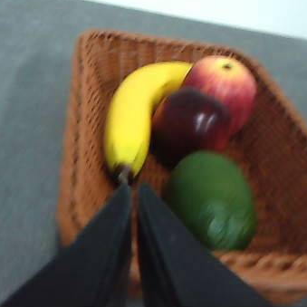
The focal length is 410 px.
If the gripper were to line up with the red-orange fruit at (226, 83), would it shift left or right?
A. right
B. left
A
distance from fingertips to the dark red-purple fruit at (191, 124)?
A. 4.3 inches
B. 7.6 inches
B
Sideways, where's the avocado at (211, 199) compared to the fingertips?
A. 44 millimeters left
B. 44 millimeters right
B
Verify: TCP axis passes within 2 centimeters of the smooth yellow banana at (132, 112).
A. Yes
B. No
B
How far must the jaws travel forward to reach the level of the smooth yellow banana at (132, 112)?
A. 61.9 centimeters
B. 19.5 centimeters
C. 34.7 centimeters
B
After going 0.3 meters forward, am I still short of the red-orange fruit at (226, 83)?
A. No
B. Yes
A
